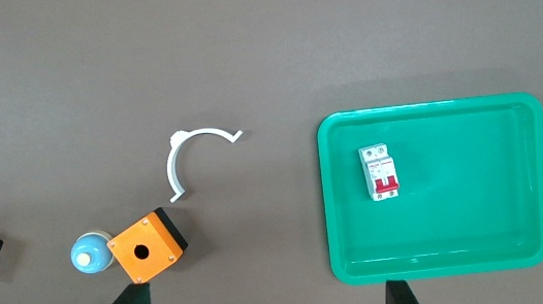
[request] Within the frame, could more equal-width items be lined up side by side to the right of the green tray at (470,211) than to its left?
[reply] No.
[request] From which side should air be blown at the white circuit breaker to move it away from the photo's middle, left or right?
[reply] Left.
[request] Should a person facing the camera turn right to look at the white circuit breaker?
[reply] No.
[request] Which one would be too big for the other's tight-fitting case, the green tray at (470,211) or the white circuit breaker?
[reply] The green tray.
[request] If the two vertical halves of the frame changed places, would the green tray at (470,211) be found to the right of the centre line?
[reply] No.
